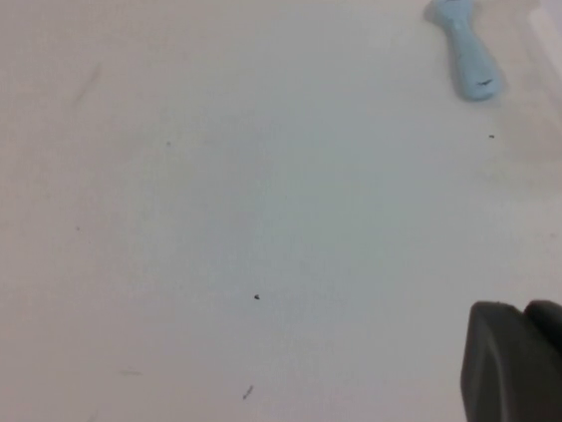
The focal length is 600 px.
<question>Estimate how far from the lens the point at (x=558, y=271) is. Answer in millimetres. No need to be exact. Tell me briefly.</question>
<answer>Somewhere near 283 mm.</answer>
<question>Tell me the distance between the camera and the point at (x=429, y=213). Answer in millimetres. No need to be exact. Tell me briefly.</question>
<answer>Around 328 mm.</answer>
<question>Which is further into the scene, the point at (x=227, y=17) or the point at (x=79, y=187)? Answer in a sentence.</question>
<answer>That would be the point at (x=227, y=17).</answer>
<question>Distance from the point at (x=429, y=213) to the point at (x=537, y=316) (millimetres)? No need to be exact. Tell me briefly.</question>
<answer>Around 227 mm, point to point.</answer>
<question>Quick sanity check: the point at (x=281, y=296) more than 520 mm out from the camera?</question>
<answer>no</answer>
<question>i need the depth for the point at (x=537, y=316)
Answer in millimetres. No need to be exact. Tell me briefly.</question>
<answer>About 105 mm.</answer>
<question>Say how far the point at (x=390, y=343) is from the point at (x=558, y=271). Answer in millimetres. No need to be exact. Tell me briefly.</question>
<answer>Roughly 87 mm.</answer>
